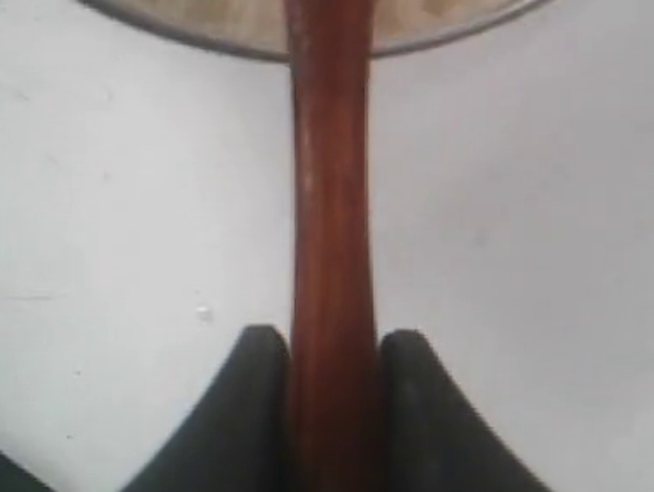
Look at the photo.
Q: Determine whether the spoon at pixel (327, 174) is positioned at a distance of less than 53mm from the camera. Format: JSON
A: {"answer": false}
Q: The spot at (122, 468) or the spot at (208, 134): which one is nearer the camera? Format: JSON
A: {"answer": "spot at (208, 134)"}
Q: the camera and the spot at (202, 220) less than 100mm apart? Format: JSON
A: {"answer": false}
Q: Distance of the spot at (538, 412) from the lens (mm)? Format: JSON
A: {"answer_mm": 301}
Q: The spot at (355, 210) — depth (mm)? Format: JSON
A: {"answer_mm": 98}
Q: Compute the depth of the spot at (533, 179) in camera coordinates. Answer in mm. Format: JSON
A: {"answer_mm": 245}
